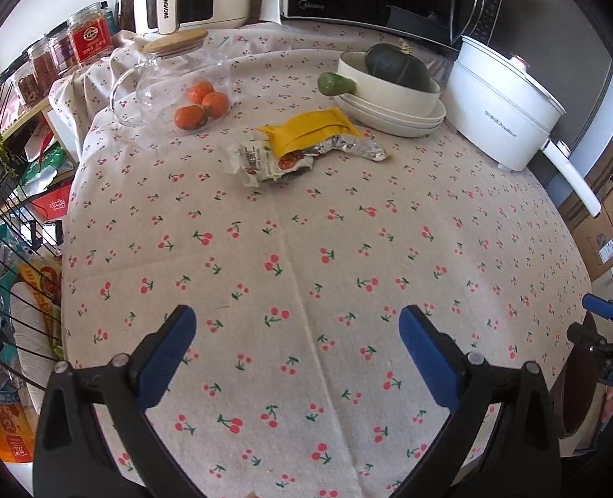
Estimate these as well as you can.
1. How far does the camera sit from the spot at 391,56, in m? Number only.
0.227
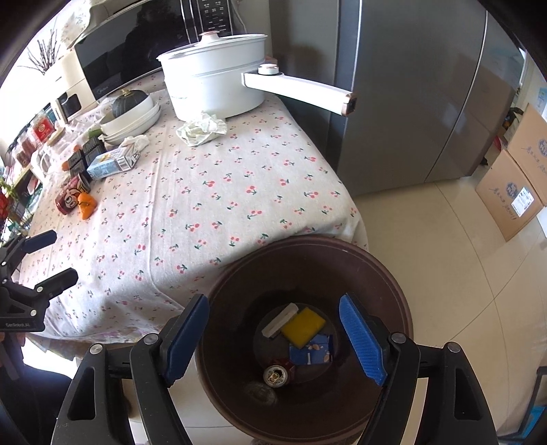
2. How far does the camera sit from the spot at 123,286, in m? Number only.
0.203
